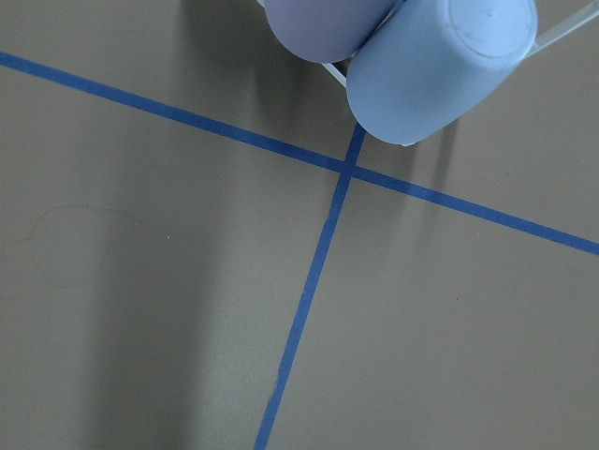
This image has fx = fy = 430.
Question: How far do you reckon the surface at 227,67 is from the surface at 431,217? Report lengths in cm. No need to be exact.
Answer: 21 cm

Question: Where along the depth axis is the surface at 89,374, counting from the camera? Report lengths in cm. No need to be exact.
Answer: 36 cm

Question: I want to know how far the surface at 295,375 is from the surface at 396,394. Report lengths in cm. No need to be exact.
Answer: 9 cm

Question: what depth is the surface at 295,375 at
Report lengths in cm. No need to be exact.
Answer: 37 cm

